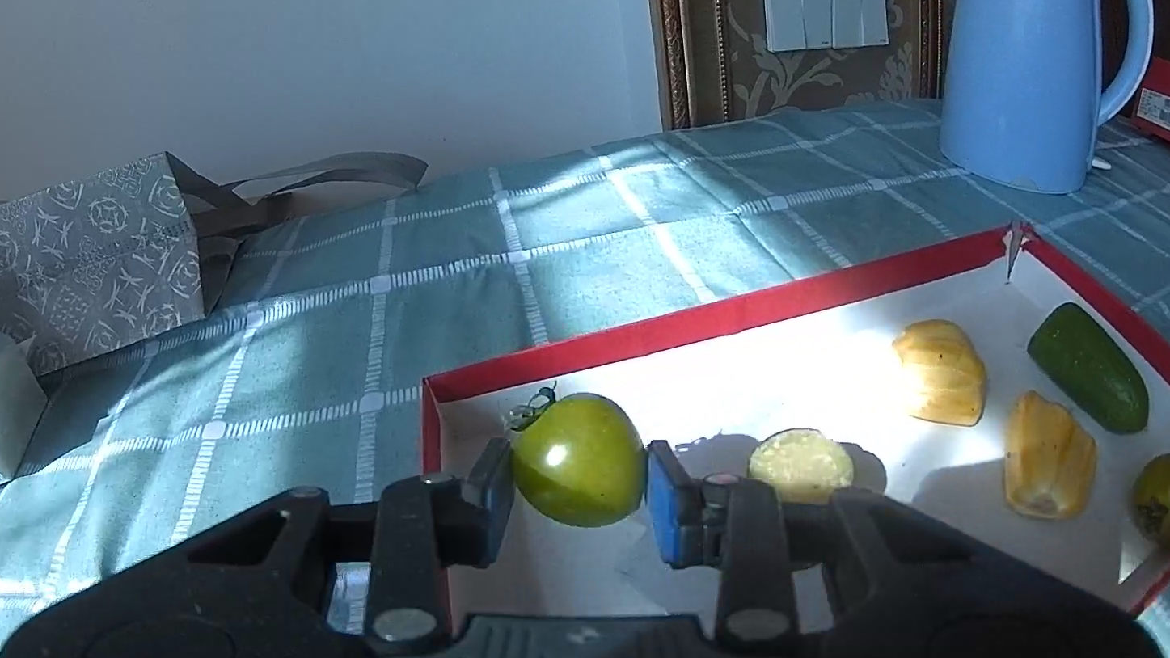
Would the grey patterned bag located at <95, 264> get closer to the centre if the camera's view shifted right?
no
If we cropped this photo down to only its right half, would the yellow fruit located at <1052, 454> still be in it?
yes
